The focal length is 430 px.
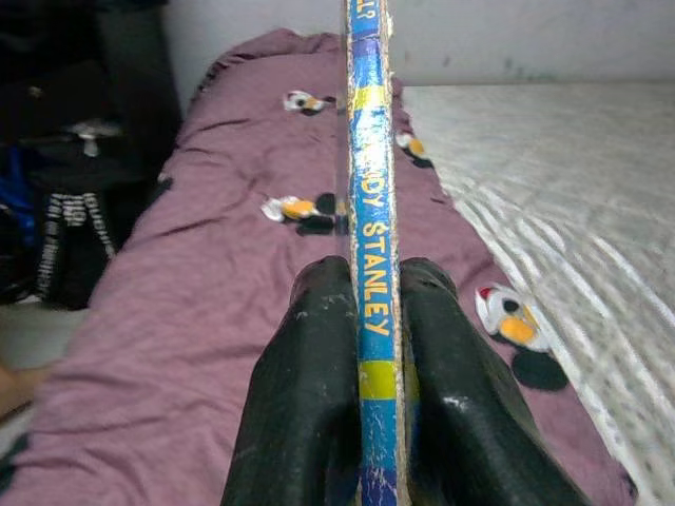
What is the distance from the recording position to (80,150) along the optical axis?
94.9 cm

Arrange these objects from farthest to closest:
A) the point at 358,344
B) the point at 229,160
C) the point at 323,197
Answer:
the point at 229,160 → the point at 323,197 → the point at 358,344

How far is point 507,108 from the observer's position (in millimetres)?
1081

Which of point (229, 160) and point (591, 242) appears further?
point (229, 160)

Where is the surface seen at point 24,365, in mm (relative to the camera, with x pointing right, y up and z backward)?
(-674, -244, -909)

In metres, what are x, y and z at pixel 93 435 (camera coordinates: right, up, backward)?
(-0.201, -0.150, -0.346)

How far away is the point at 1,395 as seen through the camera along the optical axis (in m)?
0.804

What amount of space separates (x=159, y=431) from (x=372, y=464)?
1.093ft

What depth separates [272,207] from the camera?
0.635m

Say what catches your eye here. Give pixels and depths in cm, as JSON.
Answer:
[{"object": "blanket", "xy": [179, 295], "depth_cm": 48.9}]

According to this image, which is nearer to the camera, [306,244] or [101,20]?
[306,244]

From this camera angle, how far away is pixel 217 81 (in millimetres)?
1044

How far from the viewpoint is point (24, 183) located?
0.979 m

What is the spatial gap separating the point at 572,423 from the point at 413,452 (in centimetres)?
35.7

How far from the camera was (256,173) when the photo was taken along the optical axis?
0.729m

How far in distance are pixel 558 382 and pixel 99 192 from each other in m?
0.940

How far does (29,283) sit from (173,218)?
0.687 meters

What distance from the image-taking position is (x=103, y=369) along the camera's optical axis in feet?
1.306
